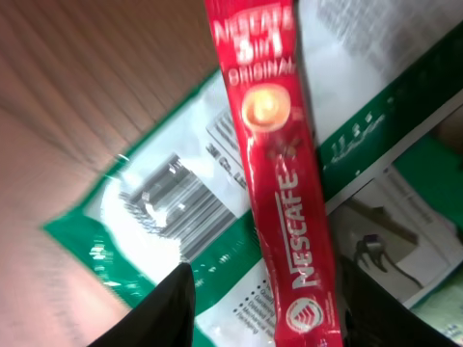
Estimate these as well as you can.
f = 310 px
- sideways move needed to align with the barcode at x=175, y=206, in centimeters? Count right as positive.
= -3.3
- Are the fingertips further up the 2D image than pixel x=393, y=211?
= no
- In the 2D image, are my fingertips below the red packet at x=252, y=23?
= yes
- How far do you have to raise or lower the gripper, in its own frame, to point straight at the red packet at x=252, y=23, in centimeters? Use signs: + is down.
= -7.3
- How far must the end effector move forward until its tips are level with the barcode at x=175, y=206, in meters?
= 0.038
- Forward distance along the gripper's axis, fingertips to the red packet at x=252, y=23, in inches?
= 2.1
